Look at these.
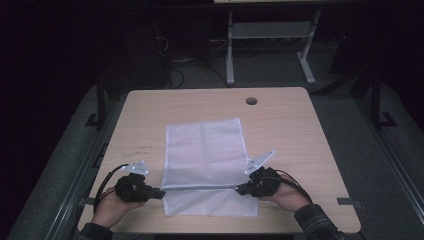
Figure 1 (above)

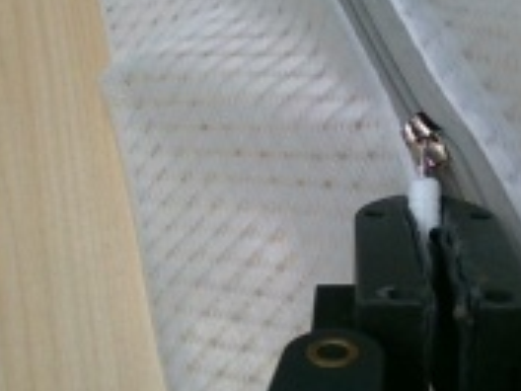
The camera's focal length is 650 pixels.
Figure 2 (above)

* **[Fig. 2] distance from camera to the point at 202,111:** 17.0 cm.
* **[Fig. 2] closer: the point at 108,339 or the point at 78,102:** The point at 108,339.
